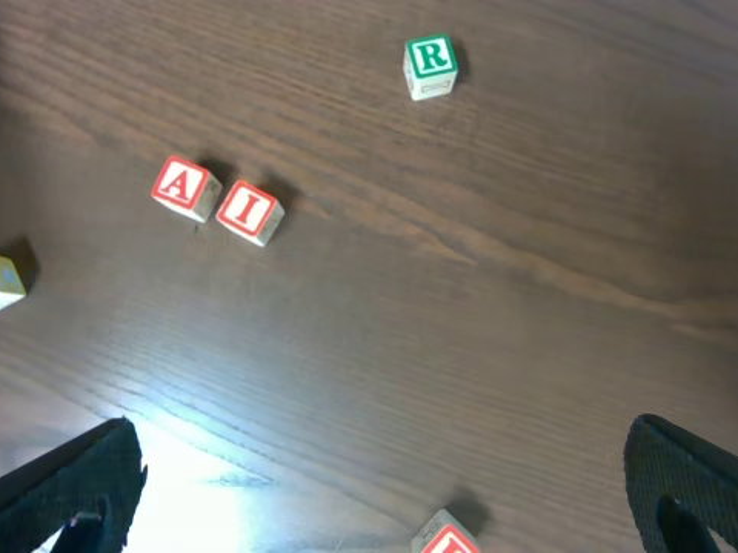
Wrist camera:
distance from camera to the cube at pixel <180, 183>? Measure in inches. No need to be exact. approximately 13 inches
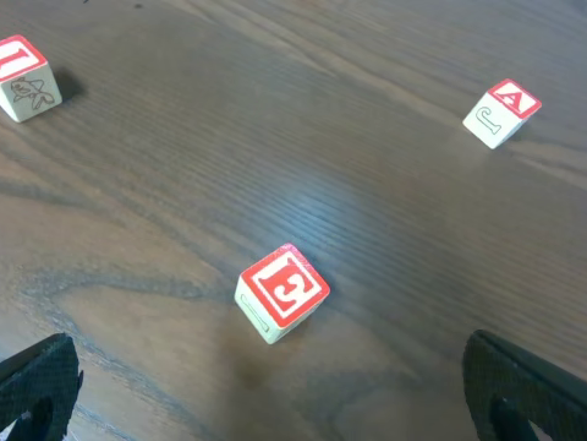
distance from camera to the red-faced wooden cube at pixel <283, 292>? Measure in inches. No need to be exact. approximately 7 inches
